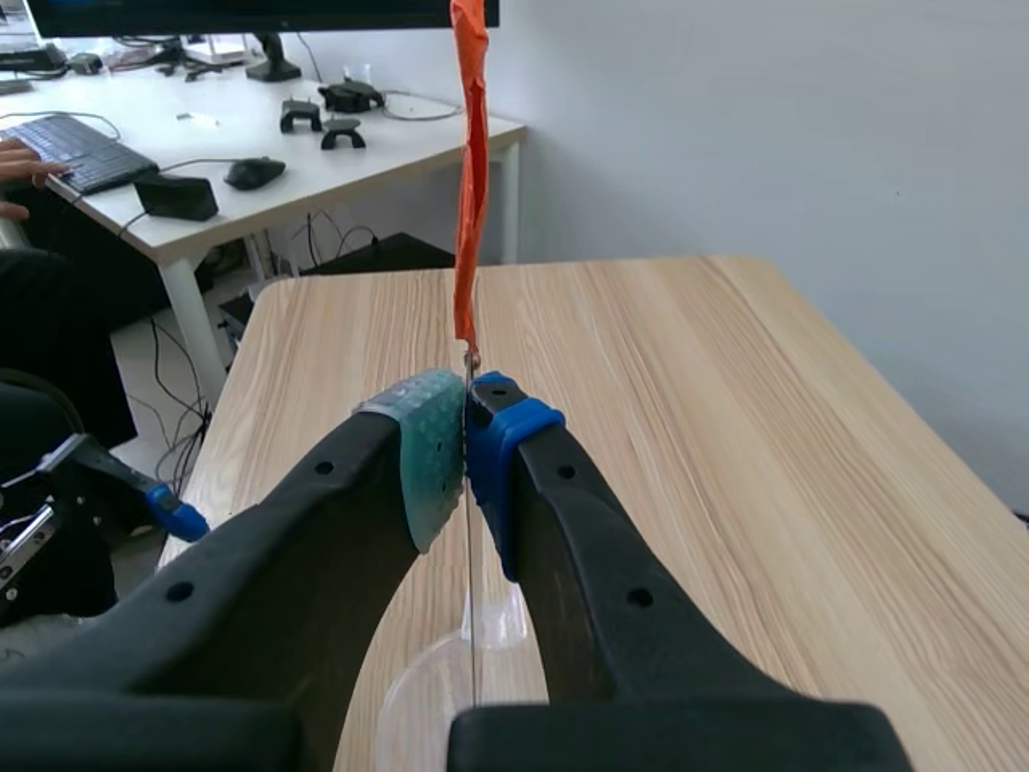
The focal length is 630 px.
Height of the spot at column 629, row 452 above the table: 0 millimeters.
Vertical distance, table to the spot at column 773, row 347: 0 millimeters.
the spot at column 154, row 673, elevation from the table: 305 millimeters.
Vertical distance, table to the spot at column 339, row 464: 293 millimeters.
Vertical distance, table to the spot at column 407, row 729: 68 millimeters.
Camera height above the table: 358 millimeters.
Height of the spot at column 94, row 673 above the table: 306 millimeters.
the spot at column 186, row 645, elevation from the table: 304 millimeters.
